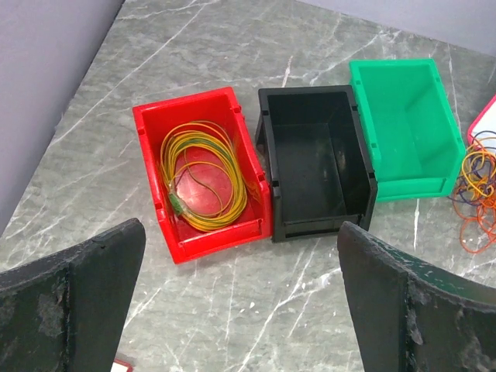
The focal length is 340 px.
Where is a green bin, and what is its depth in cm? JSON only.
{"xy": [412, 136], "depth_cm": 49.1}
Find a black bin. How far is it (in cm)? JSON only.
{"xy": [310, 133], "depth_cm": 48.0}
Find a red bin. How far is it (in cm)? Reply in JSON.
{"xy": [211, 105], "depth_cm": 40.9}
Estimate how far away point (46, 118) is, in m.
0.452
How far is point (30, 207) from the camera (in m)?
0.410
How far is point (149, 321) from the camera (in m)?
0.381
